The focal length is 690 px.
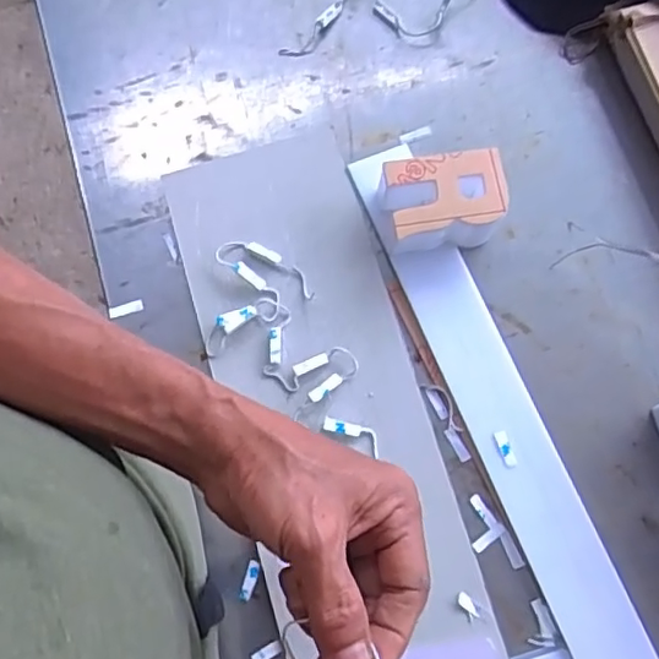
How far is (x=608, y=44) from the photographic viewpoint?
541mm

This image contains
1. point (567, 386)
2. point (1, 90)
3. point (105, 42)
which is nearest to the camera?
point (567, 386)

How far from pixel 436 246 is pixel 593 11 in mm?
226

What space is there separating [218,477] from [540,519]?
0.250 meters

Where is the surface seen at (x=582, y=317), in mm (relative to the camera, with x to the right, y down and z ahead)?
(184, -8, 501)

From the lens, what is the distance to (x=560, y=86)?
54.5 cm

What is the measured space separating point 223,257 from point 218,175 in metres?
0.070

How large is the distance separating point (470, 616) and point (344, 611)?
198 mm

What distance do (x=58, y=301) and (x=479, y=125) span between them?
0.354 meters

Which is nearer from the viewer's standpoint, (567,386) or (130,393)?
(130,393)

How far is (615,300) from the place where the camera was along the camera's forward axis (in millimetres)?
503

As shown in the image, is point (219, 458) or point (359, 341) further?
point (359, 341)

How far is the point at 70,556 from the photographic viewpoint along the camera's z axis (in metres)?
0.257

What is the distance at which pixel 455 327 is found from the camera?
1.634ft

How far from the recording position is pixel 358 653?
0.292 metres

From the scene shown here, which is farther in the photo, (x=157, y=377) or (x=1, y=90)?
(x=1, y=90)

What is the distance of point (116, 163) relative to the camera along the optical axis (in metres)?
0.539

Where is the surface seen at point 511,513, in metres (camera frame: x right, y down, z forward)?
(0.123, 0.125, 0.467)

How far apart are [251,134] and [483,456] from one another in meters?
0.299

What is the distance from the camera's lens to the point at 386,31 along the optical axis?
22.06 inches

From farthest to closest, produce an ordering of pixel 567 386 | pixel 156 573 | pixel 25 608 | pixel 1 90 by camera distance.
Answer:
1. pixel 1 90
2. pixel 567 386
3. pixel 156 573
4. pixel 25 608

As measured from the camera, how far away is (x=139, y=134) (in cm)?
54.0

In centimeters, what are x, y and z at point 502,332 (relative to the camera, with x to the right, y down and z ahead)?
(12.6, 0.2, 50.2)
